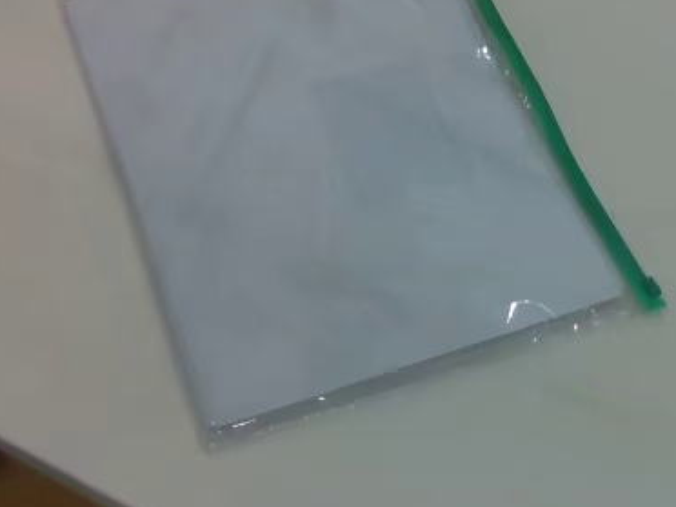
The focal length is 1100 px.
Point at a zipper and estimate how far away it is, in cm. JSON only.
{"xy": [547, 124], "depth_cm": 61.3}
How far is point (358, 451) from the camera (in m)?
0.506
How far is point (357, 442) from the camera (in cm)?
50.8
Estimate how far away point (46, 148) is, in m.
0.583
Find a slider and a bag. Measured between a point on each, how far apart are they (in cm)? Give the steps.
Slider: at (649, 293), depth ≈ 56.3 cm
Bag: at (333, 162), depth ≈ 59.0 cm
Difference in the image plane ≈ 18.0 cm
Depth difference = 59.0 − 56.3 = 2.7 cm
Total distance = √(difference in the image plane² + depth difference²) = √(18.0² + 2.7²) = 18.2 cm
